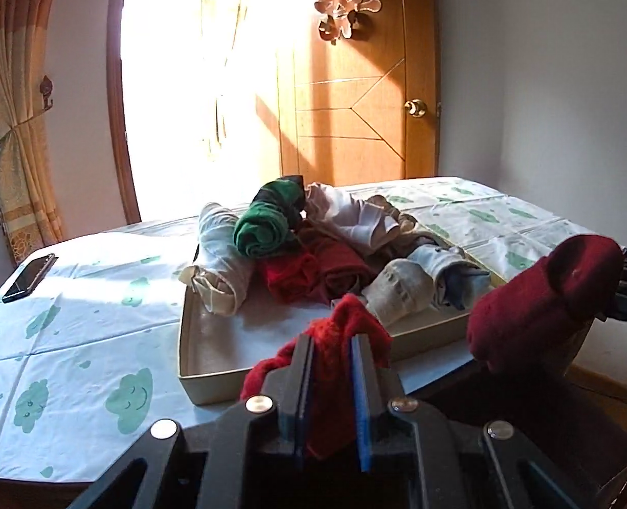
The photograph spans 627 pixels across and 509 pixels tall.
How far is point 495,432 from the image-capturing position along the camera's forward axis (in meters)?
0.064

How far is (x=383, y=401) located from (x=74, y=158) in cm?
121.1

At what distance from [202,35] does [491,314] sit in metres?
3.208

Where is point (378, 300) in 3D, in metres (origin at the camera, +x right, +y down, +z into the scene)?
(0.058, 0.041, 0.275)

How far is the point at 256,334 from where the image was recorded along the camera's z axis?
280mm

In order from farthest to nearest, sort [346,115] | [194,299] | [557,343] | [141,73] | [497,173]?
[141,73], [346,115], [497,173], [194,299], [557,343]

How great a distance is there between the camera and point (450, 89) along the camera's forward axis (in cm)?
92.9

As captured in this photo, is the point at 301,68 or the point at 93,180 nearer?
the point at 93,180

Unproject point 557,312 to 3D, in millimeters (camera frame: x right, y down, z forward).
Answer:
(102, 23, 100)

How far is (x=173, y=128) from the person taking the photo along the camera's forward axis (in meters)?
2.495

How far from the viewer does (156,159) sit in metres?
2.469

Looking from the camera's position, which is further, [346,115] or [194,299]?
[346,115]

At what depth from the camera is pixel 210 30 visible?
2.299 metres

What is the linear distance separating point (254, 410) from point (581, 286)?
0.129 meters

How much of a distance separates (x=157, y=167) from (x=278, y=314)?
2.718m

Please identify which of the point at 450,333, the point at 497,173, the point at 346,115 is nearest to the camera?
the point at 450,333

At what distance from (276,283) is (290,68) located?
129.7cm

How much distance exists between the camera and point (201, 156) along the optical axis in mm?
2788

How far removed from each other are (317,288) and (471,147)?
3.190ft

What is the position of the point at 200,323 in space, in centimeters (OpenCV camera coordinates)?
(-11.1, 6.6, 28.8)

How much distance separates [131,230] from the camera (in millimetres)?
580

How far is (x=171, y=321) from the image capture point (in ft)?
0.976

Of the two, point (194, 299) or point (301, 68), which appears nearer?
point (194, 299)
